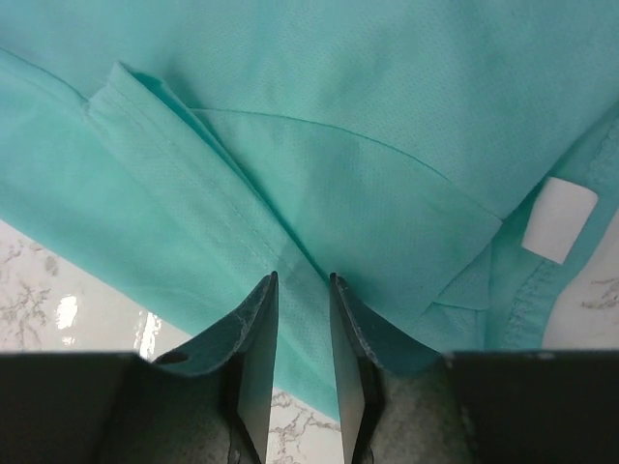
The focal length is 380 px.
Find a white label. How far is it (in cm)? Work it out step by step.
Position in the image: (564, 205)
Endpoints: (539, 254), (574, 184)
Apparent span = sqrt((574 - 539)**2 + (254 - 184)**2) = 78 px
Physical span ~ 2.7 cm
Distance from the camera = focal length * physical span / apparent span = 380 * 2.7 / 78 = 13.2 cm
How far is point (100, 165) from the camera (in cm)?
21.3
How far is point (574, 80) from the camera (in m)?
0.117
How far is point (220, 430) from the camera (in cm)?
6.0
